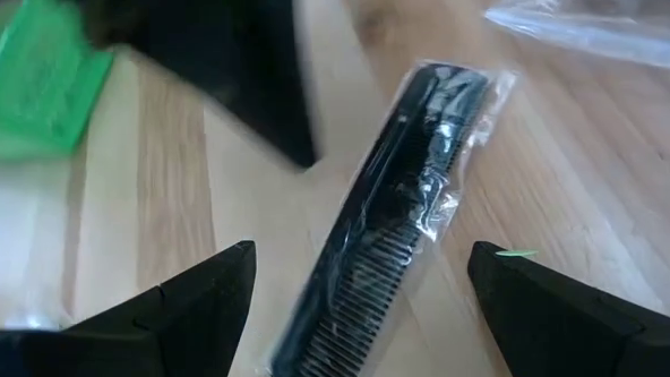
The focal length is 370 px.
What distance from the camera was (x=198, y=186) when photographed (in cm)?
15.5

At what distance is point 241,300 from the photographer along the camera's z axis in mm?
93

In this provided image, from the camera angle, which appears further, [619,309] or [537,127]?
[537,127]

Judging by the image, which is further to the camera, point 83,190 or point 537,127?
point 83,190

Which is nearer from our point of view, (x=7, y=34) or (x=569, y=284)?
(x=569, y=284)

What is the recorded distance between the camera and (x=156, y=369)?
5.7 centimetres

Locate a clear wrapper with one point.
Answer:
[389,240]

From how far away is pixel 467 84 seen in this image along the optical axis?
0.389 ft

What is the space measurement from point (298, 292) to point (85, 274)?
0.374 ft

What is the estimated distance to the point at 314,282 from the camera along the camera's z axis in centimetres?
11.7

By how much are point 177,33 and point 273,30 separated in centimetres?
2.7

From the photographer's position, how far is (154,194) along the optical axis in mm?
165

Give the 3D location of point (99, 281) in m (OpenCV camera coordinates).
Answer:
(-0.105, 0.041, 0.161)

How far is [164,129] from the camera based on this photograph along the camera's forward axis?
177 mm

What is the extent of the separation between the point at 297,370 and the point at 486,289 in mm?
61

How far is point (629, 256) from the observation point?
88mm

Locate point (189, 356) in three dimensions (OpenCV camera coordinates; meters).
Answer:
(-0.027, 0.031, 0.068)
